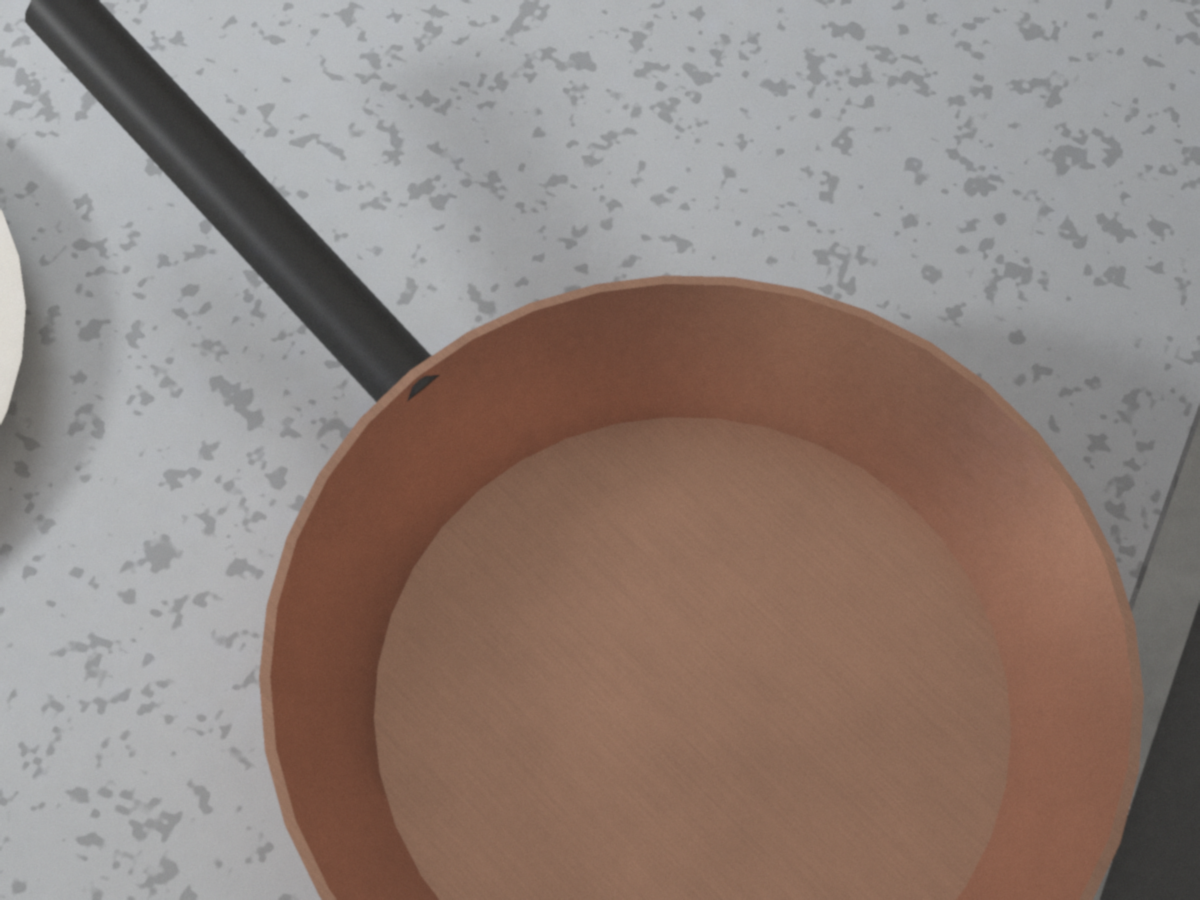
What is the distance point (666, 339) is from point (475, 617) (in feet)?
0.337

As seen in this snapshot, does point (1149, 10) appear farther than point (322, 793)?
Yes

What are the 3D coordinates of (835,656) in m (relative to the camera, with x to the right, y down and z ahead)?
(0.070, 0.061, 0.544)

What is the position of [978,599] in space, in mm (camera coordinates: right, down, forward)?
(114, 45, 553)

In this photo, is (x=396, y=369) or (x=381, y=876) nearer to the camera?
(x=381, y=876)

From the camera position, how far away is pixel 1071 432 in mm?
583

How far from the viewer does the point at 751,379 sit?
56.9cm

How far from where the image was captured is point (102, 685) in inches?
21.31

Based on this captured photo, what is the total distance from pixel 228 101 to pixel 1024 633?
322 mm

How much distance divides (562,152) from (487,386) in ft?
0.373

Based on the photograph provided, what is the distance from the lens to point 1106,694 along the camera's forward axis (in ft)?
1.658

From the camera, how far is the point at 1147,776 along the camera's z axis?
1.442 meters

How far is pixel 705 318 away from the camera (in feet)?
1.835

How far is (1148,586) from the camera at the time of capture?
154.6cm

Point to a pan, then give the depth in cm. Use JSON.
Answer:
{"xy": [664, 589], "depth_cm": 55.3}

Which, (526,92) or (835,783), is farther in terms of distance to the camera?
(526,92)

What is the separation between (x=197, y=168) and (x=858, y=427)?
0.215m

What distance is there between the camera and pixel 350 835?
0.496 meters
